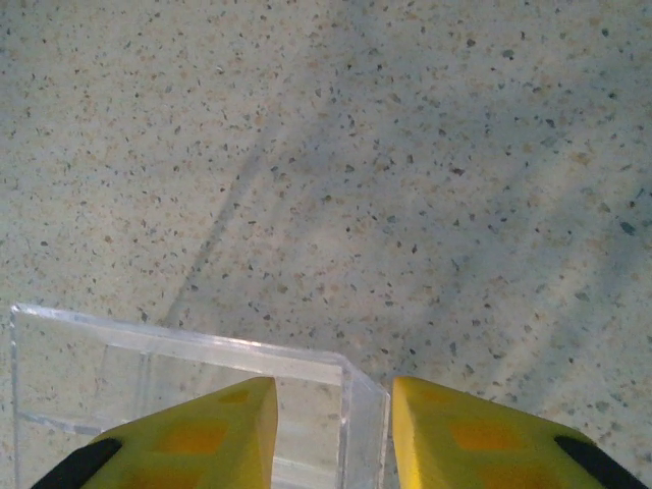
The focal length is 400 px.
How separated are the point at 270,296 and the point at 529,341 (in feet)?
0.313

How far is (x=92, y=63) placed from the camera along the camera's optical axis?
19.9cm

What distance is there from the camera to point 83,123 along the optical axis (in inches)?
7.77

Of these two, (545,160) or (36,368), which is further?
(36,368)

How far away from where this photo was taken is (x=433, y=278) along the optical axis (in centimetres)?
14.4

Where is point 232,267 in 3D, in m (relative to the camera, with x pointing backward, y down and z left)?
(-0.166, 0.008, 0.039)

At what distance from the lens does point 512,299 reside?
136 millimetres

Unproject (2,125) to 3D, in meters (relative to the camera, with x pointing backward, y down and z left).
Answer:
(-0.213, -0.066, 0.175)

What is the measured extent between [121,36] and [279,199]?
12.3cm

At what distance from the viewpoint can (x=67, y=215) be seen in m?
0.194

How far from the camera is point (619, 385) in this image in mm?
125

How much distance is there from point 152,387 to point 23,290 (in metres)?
0.091

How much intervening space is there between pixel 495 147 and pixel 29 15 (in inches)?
9.89

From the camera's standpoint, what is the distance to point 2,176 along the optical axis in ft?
0.687

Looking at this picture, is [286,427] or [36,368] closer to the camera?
[286,427]

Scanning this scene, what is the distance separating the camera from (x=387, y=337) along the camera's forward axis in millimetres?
146

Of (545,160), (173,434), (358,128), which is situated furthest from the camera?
(358,128)

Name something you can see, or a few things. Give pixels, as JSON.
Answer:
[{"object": "clear box", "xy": [184, 351]}]
